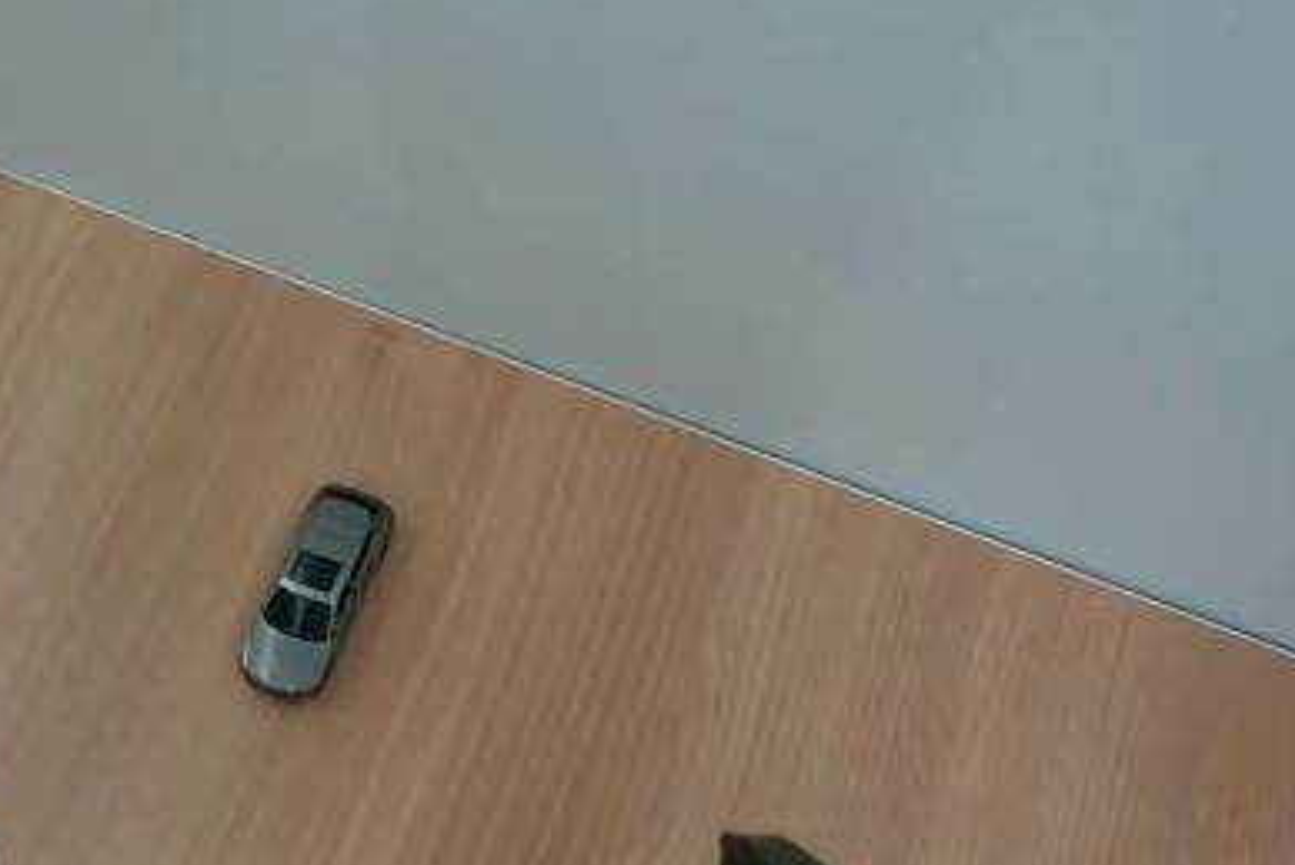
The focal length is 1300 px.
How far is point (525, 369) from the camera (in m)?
0.424
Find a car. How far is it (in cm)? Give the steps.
Position in the image: (345, 532)
Edge pixels: (271, 692), (363, 495)
Size in pixels = √((363 - 271)² + (692 - 495)²) = 217 px
Actual size ≈ 6.3 cm
Depth = focal length · actual size / size in pixels = 1300 · 6.3 / 217 = 37.7 cm
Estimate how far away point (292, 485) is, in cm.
40.6
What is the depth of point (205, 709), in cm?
38.3
